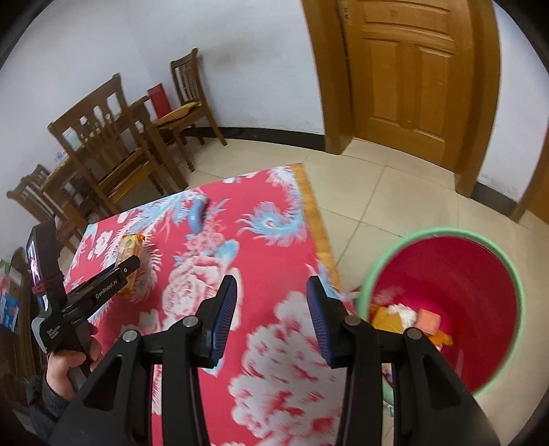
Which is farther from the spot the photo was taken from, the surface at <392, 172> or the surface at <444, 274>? surface at <392, 172>
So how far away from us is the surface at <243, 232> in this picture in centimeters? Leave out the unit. 27.5
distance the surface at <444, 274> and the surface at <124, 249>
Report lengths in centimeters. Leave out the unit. 50.7
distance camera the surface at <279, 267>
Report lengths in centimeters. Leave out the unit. 23.0
